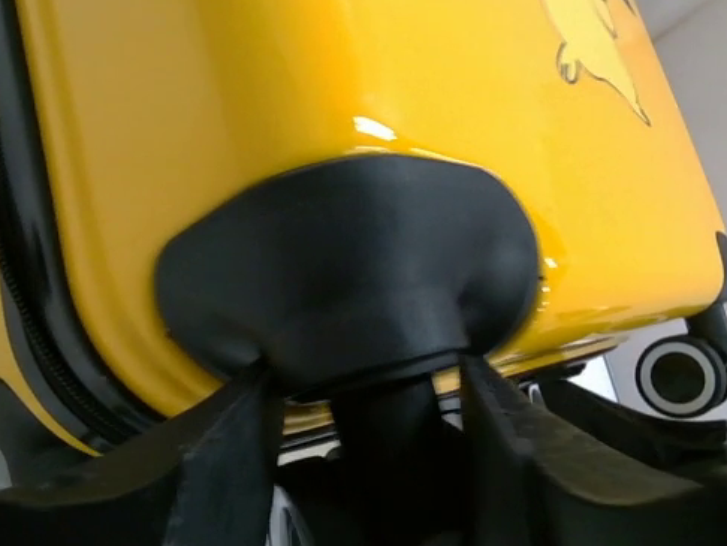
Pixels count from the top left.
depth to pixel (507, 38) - 20.2 centimetres
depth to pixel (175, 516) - 7.3 centimetres
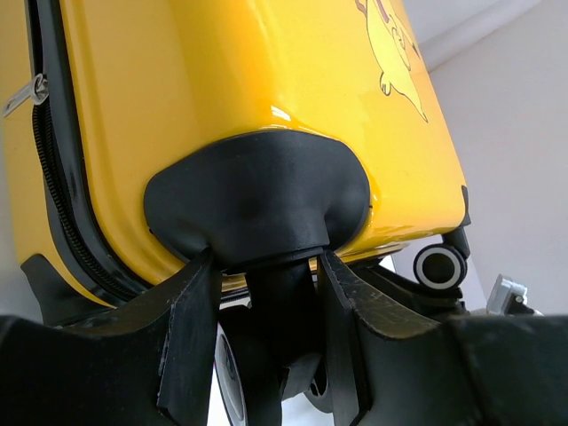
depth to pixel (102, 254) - 14.8 centimetres
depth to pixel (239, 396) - 12.7 centimetres
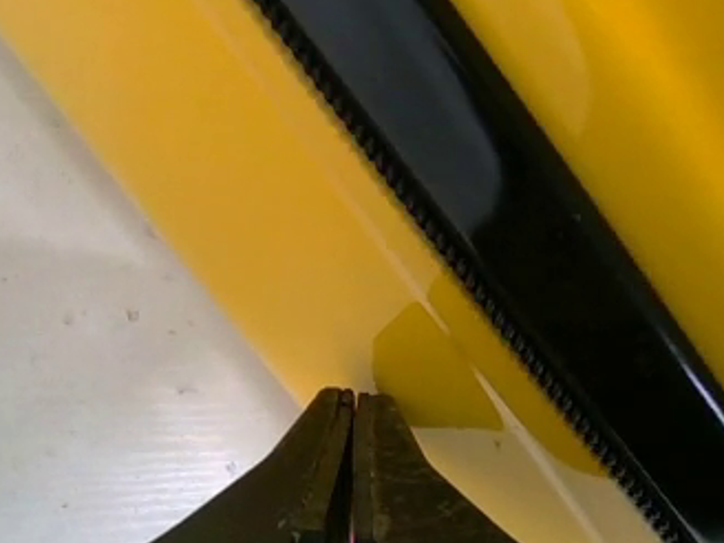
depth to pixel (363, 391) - 14.8 centimetres
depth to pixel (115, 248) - 19.4 centimetres
